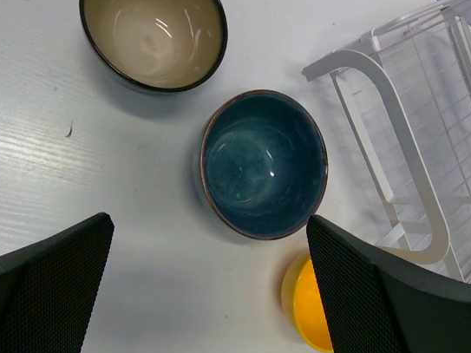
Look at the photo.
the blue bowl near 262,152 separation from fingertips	24 cm
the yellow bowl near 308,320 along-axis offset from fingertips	4 cm
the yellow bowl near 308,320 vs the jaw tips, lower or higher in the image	lower
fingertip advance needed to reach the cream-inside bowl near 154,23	24 cm
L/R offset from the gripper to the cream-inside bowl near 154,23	left 6 cm
